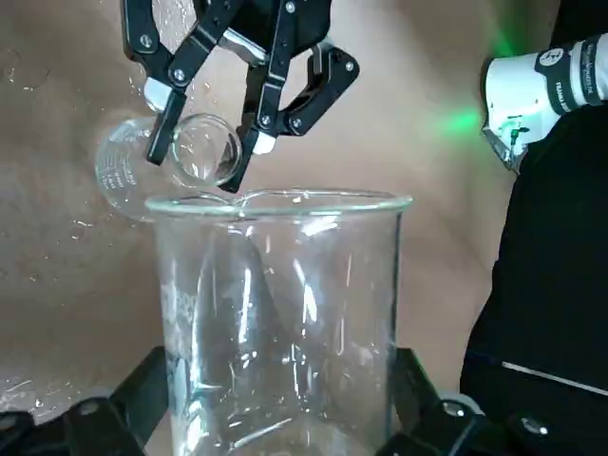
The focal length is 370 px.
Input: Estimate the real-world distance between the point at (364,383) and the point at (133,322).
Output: Somewhere around 239 mm.
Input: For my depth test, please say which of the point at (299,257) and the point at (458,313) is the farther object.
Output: The point at (458,313) lies farther out.
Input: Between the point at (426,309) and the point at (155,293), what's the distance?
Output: About 464 mm apart.
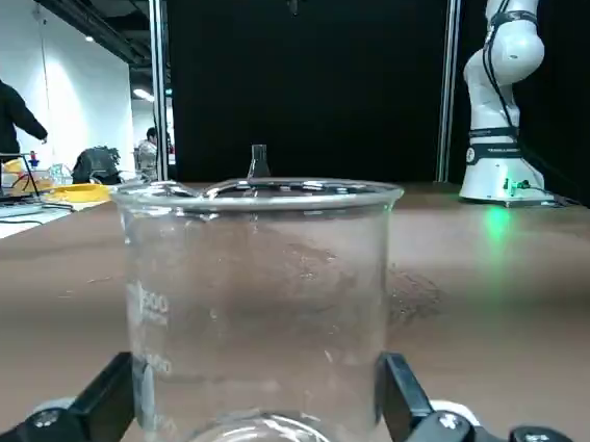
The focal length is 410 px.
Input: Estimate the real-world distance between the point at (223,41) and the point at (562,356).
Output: Somewhere around 1624 mm.
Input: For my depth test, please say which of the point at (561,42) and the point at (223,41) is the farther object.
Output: The point at (223,41) lies farther out.
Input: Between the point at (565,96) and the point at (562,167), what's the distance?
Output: About 183 mm apart.
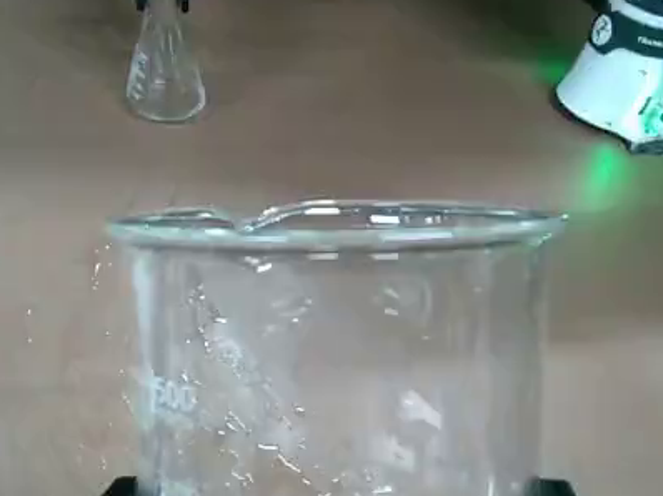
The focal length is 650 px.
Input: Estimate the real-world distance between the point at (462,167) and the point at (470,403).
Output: Somewhere around 600 mm.
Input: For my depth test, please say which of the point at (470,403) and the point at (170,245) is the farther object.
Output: The point at (470,403) lies farther out.
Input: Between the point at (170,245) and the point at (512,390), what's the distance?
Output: About 120 mm apart.
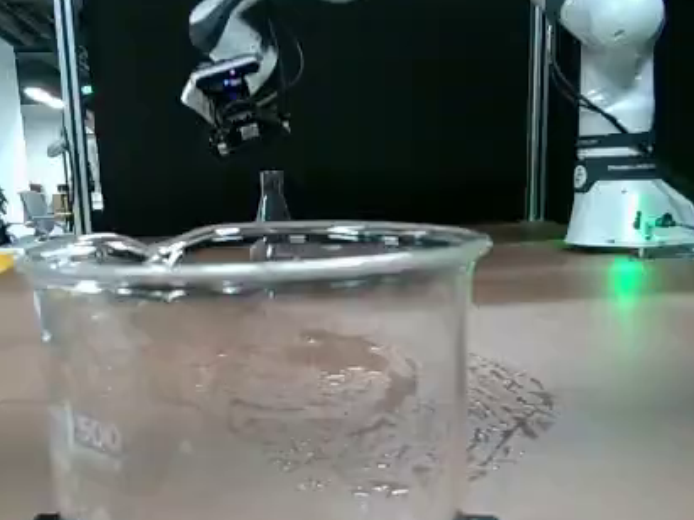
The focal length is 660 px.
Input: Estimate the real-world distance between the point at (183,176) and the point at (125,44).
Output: Somewhere around 341 mm.
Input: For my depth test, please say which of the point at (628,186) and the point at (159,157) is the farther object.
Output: The point at (159,157) lies farther out.
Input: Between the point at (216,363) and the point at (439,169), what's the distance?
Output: About 1684 mm apart.
